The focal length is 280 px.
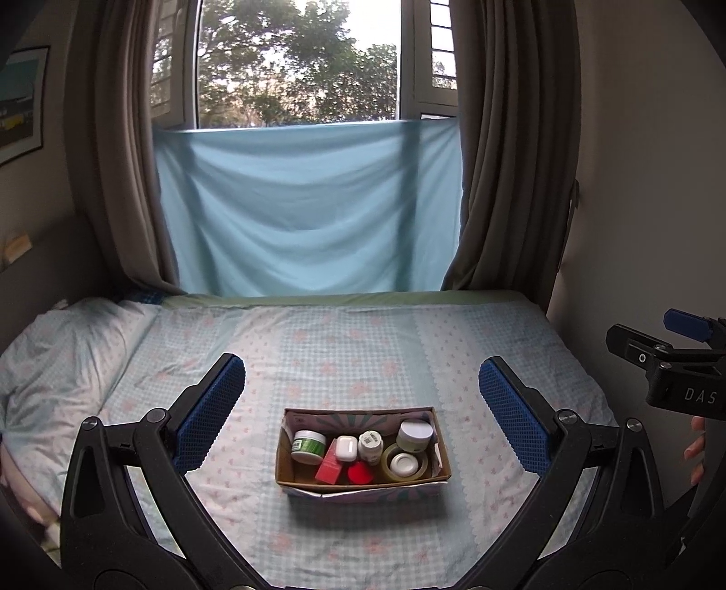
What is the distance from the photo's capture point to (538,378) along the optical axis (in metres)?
0.657

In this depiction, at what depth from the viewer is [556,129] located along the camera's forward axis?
738 millimetres

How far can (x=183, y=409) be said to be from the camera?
0.242ft

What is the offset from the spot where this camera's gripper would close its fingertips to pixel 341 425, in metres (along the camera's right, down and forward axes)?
(-0.045, 0.284, 0.414)

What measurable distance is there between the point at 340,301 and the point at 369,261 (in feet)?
0.942

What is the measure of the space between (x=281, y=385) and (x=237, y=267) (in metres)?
0.704

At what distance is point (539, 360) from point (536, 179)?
2.107 ft

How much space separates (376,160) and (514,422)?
104.5cm

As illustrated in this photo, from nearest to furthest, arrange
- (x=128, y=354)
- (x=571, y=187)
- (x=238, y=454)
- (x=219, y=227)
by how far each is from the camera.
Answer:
(x=238, y=454) < (x=128, y=354) < (x=571, y=187) < (x=219, y=227)

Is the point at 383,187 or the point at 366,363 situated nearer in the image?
the point at 366,363

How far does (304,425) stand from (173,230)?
42.32 inches

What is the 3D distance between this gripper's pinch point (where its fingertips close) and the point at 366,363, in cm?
65.3

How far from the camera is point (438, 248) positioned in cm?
119.7

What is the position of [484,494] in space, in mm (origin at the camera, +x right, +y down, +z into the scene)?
(255, 453, 414)

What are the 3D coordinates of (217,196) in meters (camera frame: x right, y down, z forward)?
(-0.605, -0.338, 1.019)

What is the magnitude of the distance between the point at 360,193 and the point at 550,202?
29.88 inches

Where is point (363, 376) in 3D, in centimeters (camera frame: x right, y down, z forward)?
(0.1, 26.1, 71.3)

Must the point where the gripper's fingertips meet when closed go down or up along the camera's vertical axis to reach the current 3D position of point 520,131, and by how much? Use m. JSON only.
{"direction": "up", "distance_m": 0.531}

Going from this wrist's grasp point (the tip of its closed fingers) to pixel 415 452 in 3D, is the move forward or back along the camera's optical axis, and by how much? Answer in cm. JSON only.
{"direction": "forward", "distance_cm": 35.1}

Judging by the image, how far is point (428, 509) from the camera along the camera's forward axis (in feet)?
1.316

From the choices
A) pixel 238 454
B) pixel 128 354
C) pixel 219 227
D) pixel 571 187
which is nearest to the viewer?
pixel 238 454

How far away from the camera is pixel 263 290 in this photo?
1249mm

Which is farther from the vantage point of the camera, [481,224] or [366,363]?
[481,224]

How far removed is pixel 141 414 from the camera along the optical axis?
0.524 metres

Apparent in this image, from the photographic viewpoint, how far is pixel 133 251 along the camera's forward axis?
0.819 m

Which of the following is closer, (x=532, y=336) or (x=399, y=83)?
(x=532, y=336)

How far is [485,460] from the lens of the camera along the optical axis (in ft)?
1.600
